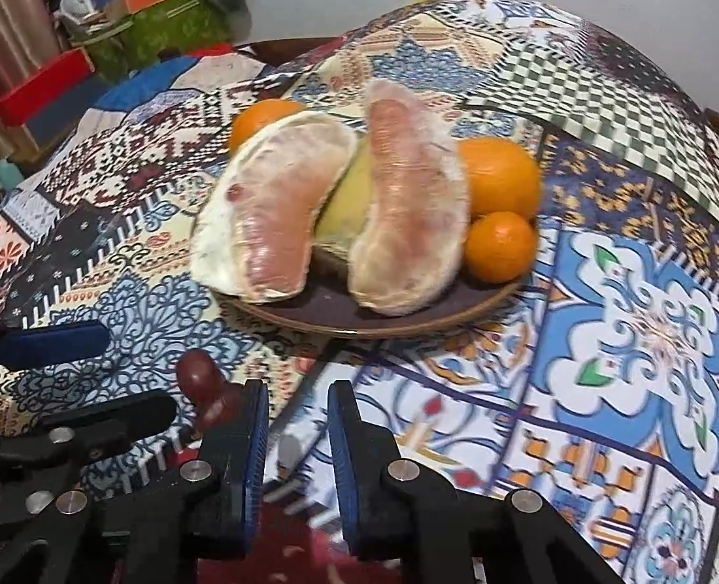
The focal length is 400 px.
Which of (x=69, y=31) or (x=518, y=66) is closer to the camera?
(x=518, y=66)

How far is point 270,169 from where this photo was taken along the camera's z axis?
0.184 m

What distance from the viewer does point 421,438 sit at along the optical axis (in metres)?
0.145

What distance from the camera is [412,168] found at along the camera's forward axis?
0.550ft

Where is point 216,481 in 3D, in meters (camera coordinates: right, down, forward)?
(-0.027, 0.037, 0.069)

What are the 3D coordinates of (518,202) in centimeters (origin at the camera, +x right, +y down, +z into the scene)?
(7.8, -4.3, 18.3)

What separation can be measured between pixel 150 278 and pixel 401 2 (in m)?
1.384

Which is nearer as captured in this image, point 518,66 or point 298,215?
point 298,215

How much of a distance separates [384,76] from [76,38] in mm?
1651

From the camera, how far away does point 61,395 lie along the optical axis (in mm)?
158

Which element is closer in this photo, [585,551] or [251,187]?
[585,551]

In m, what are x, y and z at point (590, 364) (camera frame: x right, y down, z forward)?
(0.104, 0.031, 0.157)

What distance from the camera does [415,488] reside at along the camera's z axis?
0.071 meters

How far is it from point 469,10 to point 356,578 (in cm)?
55.7

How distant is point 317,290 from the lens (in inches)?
7.40

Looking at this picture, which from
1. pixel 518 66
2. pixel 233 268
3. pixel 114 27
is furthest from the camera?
pixel 114 27

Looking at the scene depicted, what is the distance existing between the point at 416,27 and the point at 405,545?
1.589ft

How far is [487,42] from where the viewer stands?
394 millimetres

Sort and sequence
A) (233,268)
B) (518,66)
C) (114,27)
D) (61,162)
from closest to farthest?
(233,268) < (61,162) < (518,66) < (114,27)

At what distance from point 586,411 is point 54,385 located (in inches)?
9.87

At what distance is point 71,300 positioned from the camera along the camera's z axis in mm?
201

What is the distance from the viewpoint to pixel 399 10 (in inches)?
21.56

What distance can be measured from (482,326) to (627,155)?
22.9 centimetres
